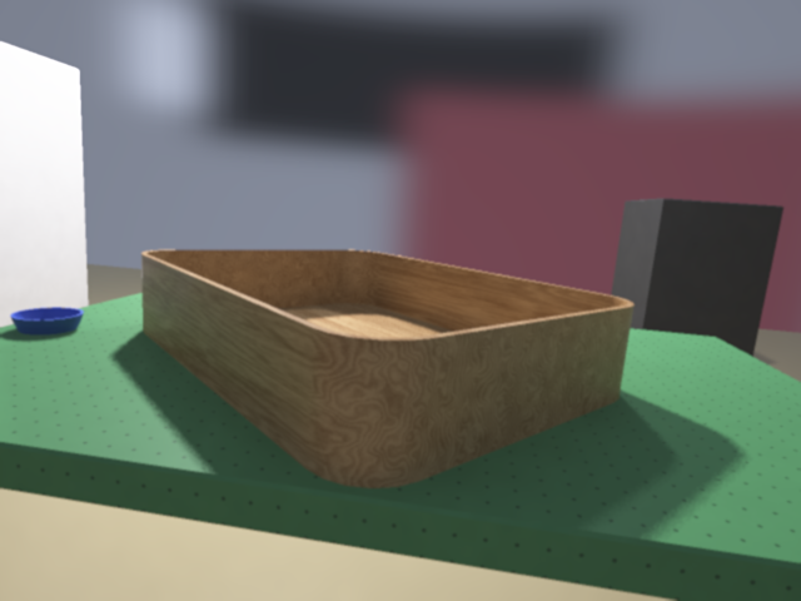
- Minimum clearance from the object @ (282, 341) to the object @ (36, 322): 55 mm
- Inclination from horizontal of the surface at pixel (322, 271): 90 deg
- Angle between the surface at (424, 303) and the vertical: 0 deg
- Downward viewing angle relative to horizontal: 10 deg
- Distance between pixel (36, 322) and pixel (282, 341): 325 mm
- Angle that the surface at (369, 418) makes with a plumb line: 0 deg
